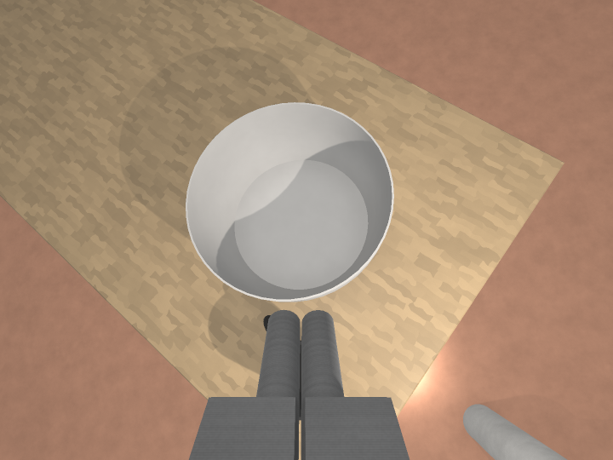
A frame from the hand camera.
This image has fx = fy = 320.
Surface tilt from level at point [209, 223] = 83°
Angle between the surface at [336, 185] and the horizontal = 0°
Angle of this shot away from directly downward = 16°
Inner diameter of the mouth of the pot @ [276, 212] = 0.21 m
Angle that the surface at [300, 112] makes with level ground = 89°
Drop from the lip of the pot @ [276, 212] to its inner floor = 0.10 m
